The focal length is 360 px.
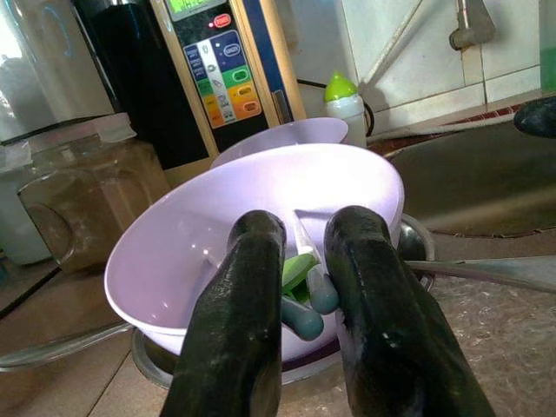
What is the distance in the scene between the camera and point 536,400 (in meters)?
0.13

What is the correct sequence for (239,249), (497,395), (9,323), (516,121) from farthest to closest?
1. (9,323)
2. (516,121)
3. (497,395)
4. (239,249)

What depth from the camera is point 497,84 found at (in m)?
0.55

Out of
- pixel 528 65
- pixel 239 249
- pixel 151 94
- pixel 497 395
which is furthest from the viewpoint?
pixel 528 65

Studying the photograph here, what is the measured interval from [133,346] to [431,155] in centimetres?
45.8

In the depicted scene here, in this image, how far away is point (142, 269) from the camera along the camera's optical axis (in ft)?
0.61

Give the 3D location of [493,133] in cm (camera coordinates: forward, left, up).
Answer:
(48.5, -29.8, 10.5)

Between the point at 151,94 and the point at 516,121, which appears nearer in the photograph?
the point at 516,121

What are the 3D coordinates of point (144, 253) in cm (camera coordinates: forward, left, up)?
(19.5, 7.6, -2.5)

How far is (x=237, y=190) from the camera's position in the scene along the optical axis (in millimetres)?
238

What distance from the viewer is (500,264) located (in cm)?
12.3

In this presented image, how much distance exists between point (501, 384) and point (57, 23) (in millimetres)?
437

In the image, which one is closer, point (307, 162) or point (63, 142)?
point (307, 162)

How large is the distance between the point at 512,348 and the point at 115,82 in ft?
1.56

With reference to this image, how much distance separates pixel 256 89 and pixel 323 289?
0.38 meters

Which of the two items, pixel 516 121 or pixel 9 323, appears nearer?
pixel 516 121

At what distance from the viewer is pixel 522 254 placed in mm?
203

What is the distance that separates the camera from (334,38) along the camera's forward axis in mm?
551

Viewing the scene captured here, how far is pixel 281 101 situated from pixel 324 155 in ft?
0.79

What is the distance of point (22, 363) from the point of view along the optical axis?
16.2cm

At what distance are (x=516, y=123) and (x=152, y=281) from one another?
23.3cm

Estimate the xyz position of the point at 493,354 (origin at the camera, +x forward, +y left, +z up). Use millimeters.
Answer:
(148, -91, -62)

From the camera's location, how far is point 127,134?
0.36 metres
